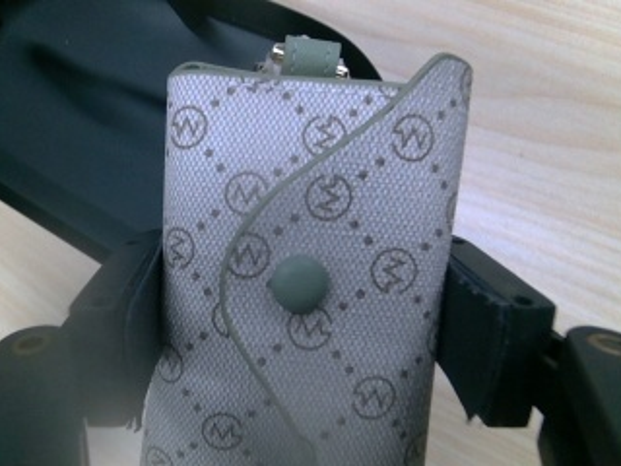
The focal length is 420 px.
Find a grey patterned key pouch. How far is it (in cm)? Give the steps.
Location: (315, 282)
Opposite edges: (166, 250), (443, 270)
Apparent size = sqrt((443 - 166)^2 + (270 - 250)^2) = 278 px
True size: about 4.7 cm
Distance = focal length * true size / apparent size = 420 * 4.7 / 278 = 7.1 cm
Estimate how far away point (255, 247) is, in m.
0.07
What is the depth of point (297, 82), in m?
0.07
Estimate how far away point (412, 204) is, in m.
0.07
